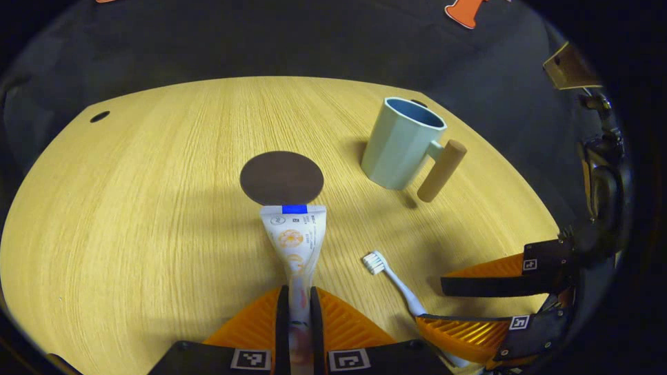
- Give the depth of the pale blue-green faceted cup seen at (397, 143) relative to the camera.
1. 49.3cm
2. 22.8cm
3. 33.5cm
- 2. 22.8cm
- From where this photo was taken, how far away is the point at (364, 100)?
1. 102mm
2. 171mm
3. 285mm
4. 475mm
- 4. 475mm
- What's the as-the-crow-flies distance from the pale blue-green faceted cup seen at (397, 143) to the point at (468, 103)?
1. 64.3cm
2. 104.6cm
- 1. 64.3cm
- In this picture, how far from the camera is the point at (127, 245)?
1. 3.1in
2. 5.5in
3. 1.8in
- 2. 5.5in
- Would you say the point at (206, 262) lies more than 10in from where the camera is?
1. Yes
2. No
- 2. No
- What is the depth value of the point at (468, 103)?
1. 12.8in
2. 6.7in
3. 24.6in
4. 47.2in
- 3. 24.6in
